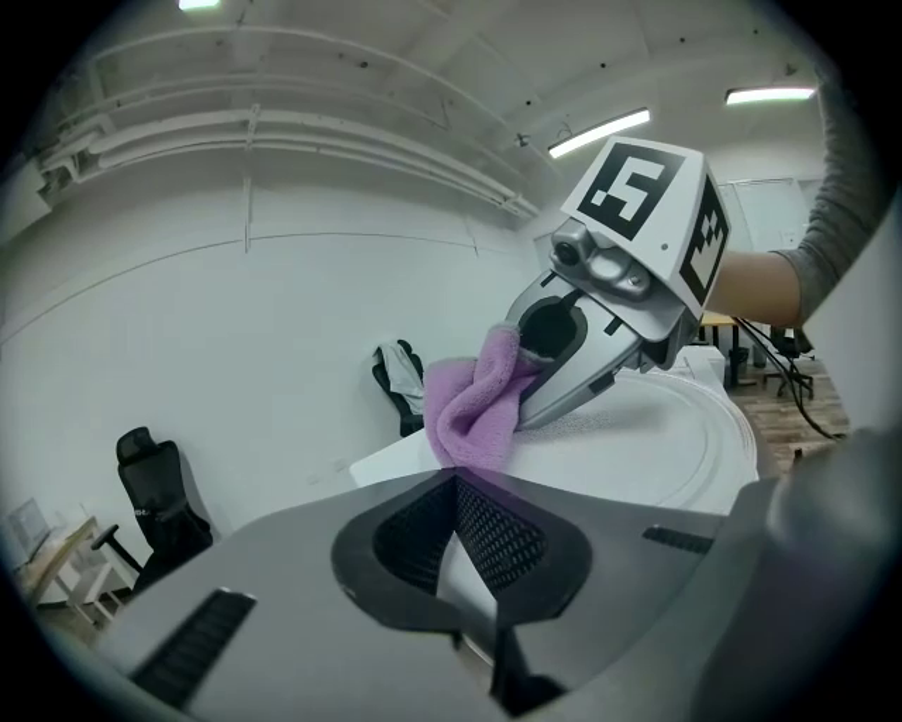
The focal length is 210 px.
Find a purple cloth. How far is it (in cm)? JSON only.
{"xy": [471, 399], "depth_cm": 13.2}
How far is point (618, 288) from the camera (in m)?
0.098
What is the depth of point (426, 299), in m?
2.031
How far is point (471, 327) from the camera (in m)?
2.408
